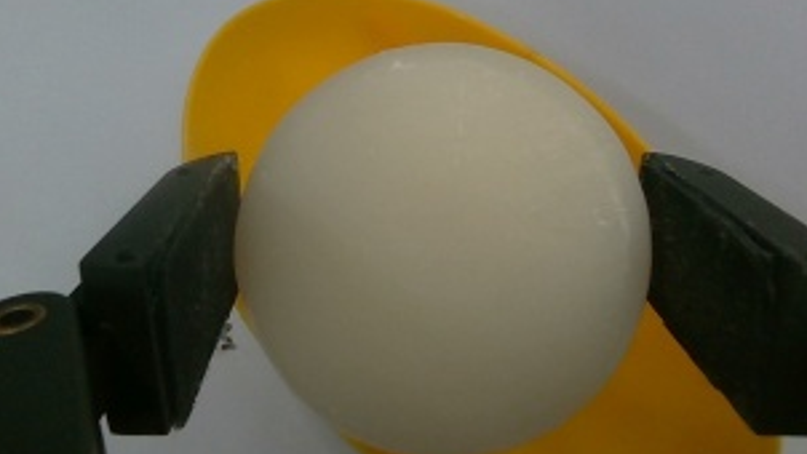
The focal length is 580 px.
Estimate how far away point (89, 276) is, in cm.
6.3
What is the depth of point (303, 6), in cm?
12.7
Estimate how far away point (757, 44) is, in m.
0.164
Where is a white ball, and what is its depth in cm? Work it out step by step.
Pixel: (442, 236)
Opposite edges: (298, 104), (591, 397)
Size in pixels = sqrt((591 - 298)^2 + (397 - 104)^2) = 414 px
True size: about 6.0 cm
Depth = focal length * true size / size in pixels = 580 * 6.0 / 414 = 8.4 cm
